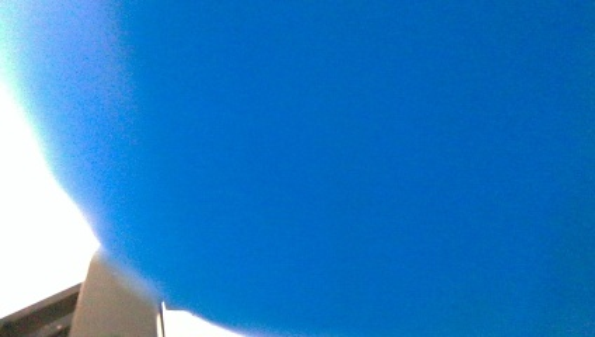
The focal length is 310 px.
Input: How far from the camera would you say the spot at pixel column 66, row 223 is, in inches?
Output: Roughly 7.4 in
Input: Between the spot at pixel column 49, row 225 and the spot at pixel column 51, row 259, how far is it, in inches?
Output: Roughly 1.1 in
Input: Along the viewing direction, how far away is the spot at pixel column 24, row 284, in inches?
Output: Roughly 6.4 in
